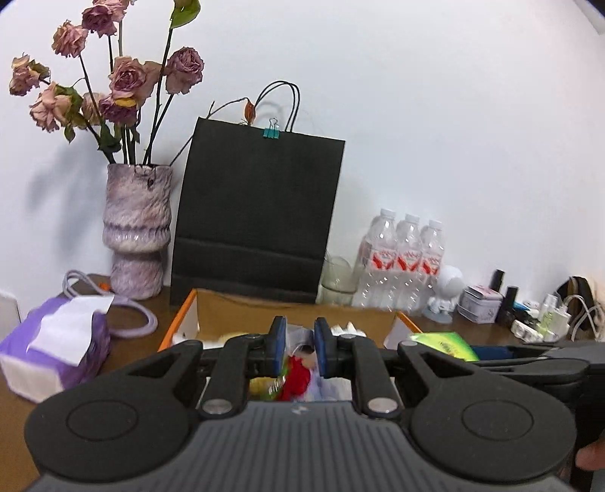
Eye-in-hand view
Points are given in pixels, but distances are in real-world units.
The spot at pixel (420, 323) and the spot at pixel (150, 210) sit about 58.9 cm from each other.
The camera is separated from the spot at pixel (389, 119) by 53.7 cm.
Of the spot at pixel (150, 210) and the spot at pixel (420, 323), the more distant from the viewpoint is the spot at pixel (420, 323).
In the comparison between the spot at pixel (273, 71) and the spot at pixel (492, 316), the closer to the camera is the spot at pixel (273, 71).
The spot at pixel (330, 360) sits 9.6 cm from the camera.
The distance from the spot at pixel (497, 106) to the spot at pixel (330, 360) is 82.8 cm.
